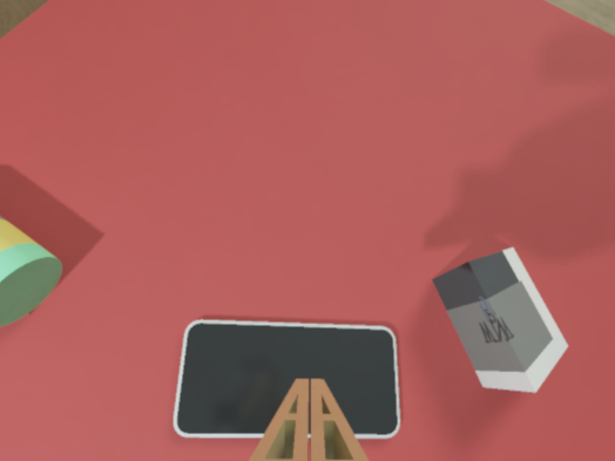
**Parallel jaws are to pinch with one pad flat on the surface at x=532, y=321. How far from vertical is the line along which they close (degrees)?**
35 degrees

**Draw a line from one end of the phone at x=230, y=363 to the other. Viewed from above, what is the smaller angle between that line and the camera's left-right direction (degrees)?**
1 degree

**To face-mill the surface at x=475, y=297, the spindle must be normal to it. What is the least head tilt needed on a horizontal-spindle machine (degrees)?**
0 degrees

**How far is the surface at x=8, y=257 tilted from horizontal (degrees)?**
31 degrees

